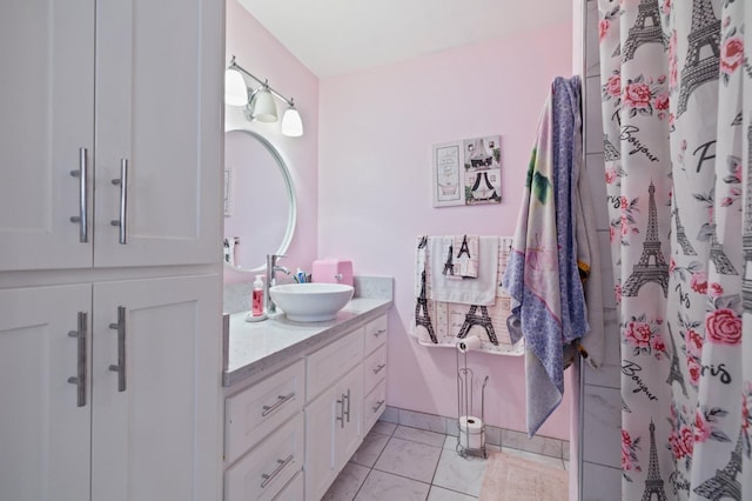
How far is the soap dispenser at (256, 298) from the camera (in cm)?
145.2
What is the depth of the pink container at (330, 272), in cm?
199.9
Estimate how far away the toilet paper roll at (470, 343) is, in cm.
175.7
